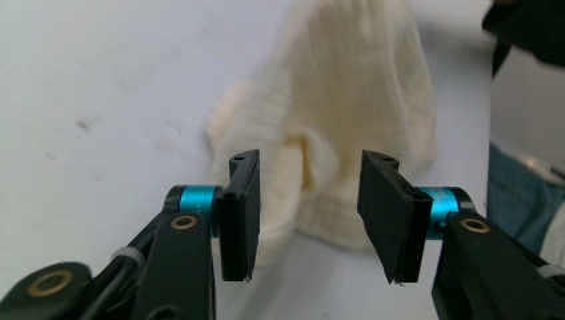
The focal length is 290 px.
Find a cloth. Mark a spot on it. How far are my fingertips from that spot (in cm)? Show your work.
Where the fingertips would meet: at (307, 179), depth ≈ 11.4 cm
Cloth: at (308, 114), depth ≈ 18.5 cm
Ahead = object depth - fingertip depth = 18.5 - 11.4 = 7.1 cm
Right of the fingertips ≈ 0.7 cm
Down from the fingertips ≈ -3.7 cm
Total distance = sqrt(ahead^2 + right^2 + down^2) = sqrt(7.1^2 + 0.7^2 + (-3.7)^2) = 8.0 cm
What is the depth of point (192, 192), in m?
0.08
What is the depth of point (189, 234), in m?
0.07
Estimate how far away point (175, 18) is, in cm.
26.8
